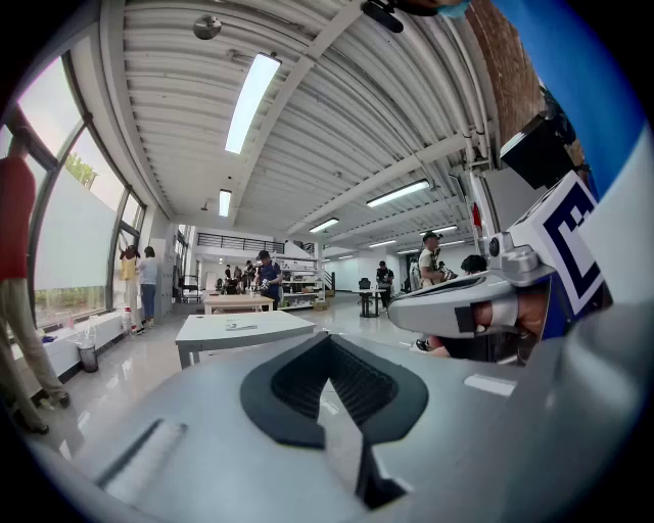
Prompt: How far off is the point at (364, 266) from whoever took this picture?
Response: 625 cm

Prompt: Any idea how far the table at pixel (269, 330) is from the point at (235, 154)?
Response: 249 cm

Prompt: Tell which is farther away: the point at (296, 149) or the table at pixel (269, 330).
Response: The point at (296, 149)

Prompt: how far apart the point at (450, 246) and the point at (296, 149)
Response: 655 cm

